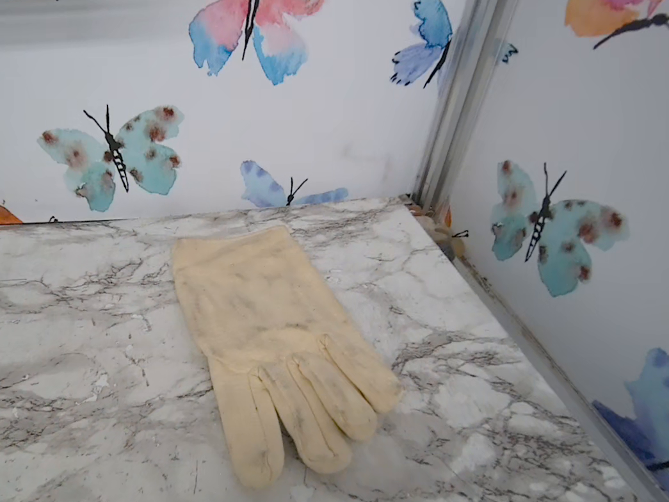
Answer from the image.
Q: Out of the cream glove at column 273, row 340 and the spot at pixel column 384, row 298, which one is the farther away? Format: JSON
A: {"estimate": "spot at pixel column 384, row 298"}
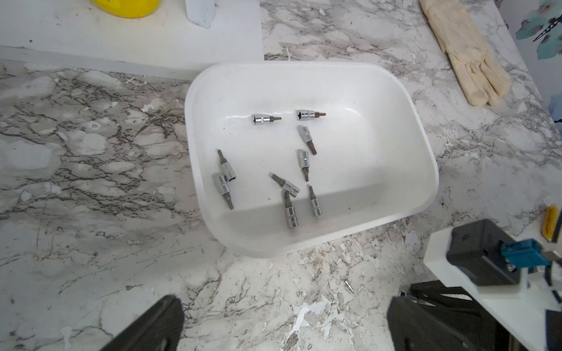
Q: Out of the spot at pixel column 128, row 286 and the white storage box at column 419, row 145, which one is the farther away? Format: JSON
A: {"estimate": "white storage box at column 419, row 145"}
